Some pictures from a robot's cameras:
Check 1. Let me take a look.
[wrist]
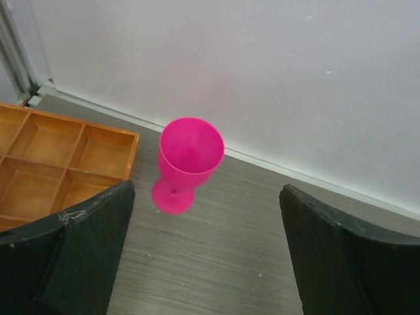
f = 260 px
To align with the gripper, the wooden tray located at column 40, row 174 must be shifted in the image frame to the right.
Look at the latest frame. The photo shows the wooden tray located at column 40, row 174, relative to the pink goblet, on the left.
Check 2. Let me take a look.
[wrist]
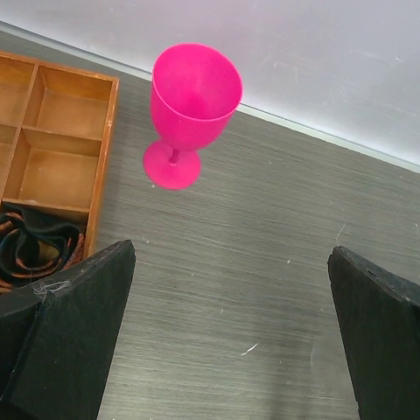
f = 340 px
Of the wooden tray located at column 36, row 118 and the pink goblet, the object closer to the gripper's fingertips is the pink goblet.
